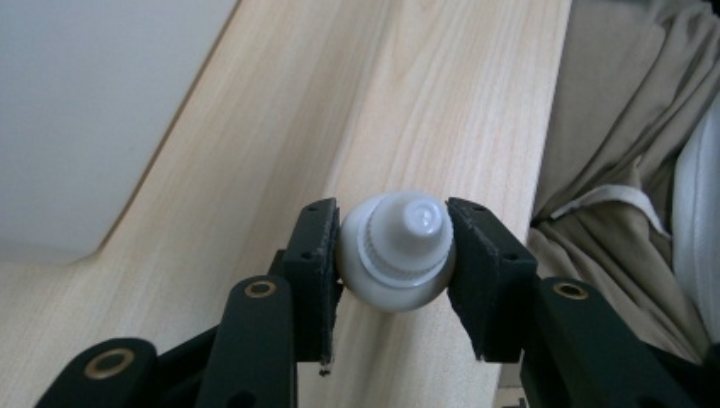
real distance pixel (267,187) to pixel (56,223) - 68mm
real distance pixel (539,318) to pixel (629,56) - 293mm
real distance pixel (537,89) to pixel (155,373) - 177mm
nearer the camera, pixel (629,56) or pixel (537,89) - pixel (537,89)
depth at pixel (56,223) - 113mm
